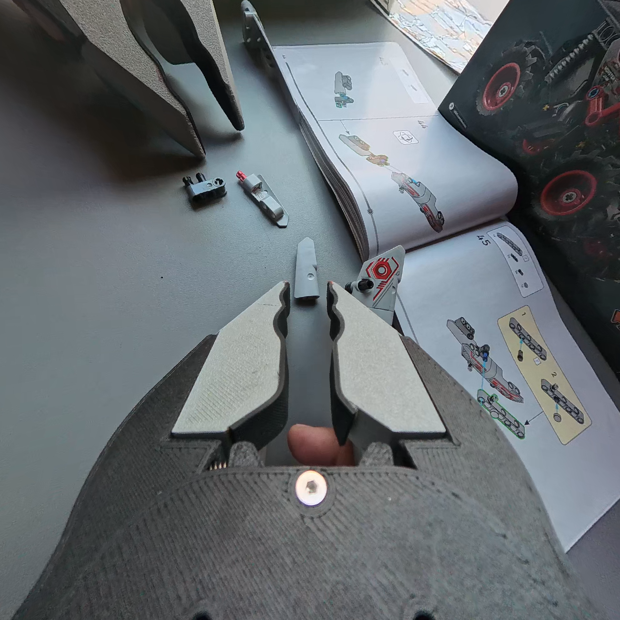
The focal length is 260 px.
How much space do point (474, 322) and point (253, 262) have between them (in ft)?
0.49

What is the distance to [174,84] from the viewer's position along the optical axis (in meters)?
0.18

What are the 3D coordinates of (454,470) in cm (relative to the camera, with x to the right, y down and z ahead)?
(3.1, 3.5, 5.7)

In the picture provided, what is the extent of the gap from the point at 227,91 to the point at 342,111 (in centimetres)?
8.5

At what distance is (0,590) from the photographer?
102mm

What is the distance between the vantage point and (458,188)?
17.5cm

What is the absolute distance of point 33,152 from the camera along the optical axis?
0.491 ft

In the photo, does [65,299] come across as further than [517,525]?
Yes

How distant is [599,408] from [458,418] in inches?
7.70

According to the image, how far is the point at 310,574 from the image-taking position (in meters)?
0.04

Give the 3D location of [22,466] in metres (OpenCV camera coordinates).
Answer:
(-0.125, 0.068, 0.113)

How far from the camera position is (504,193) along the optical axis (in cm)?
18.4

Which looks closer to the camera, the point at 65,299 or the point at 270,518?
the point at 270,518

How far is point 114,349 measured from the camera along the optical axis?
0.432ft

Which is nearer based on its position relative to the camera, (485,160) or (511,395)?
(511,395)

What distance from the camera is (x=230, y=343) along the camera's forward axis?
91mm

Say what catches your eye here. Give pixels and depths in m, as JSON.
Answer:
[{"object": "plain grey panel", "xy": [305, 268], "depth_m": 0.158}, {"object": "dark set box", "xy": [553, 134], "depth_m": 0.164}]

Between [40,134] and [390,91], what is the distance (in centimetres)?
24.7
